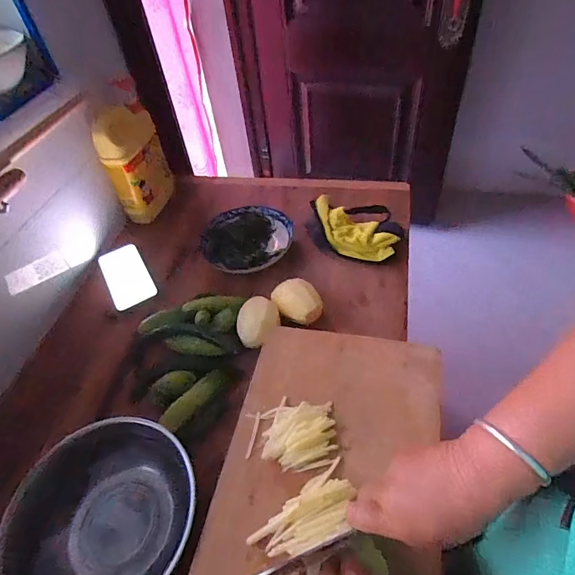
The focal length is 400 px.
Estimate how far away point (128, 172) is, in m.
0.781
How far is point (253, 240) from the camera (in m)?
0.750
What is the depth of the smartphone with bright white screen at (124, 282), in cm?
75.0
